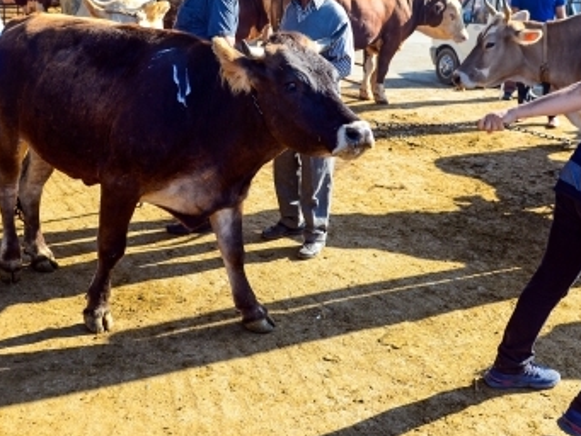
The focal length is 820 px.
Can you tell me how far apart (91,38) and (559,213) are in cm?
297

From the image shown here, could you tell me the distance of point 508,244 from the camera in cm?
673

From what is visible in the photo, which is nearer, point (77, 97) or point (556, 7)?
point (77, 97)

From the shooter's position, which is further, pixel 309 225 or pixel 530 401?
pixel 309 225

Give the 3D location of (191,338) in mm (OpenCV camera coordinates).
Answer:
(-587, 713, 4897)

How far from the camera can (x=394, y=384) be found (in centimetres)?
448

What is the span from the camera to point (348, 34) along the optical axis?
6.08 m

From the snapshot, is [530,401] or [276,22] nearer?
[530,401]

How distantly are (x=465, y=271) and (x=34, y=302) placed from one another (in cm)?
305

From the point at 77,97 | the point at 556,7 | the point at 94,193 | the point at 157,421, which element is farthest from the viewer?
the point at 556,7

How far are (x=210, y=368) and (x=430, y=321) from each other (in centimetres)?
151

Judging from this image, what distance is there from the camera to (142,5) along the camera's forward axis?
1069 cm

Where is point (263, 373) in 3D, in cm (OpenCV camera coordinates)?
(-15, 86, 453)

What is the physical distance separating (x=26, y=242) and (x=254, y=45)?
2.41 metres

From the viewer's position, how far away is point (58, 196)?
292 inches

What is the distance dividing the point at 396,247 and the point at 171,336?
2.28 m

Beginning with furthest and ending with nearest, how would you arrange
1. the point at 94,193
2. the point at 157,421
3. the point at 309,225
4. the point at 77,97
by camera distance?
the point at 94,193
the point at 309,225
the point at 77,97
the point at 157,421

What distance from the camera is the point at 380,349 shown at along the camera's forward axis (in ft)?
15.9

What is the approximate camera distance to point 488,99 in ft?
43.4

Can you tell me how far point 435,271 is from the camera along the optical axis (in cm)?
606

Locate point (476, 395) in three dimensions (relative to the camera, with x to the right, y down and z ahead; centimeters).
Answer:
(98, 94, 439)

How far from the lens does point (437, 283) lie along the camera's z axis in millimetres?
5848

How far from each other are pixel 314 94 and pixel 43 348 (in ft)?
6.90
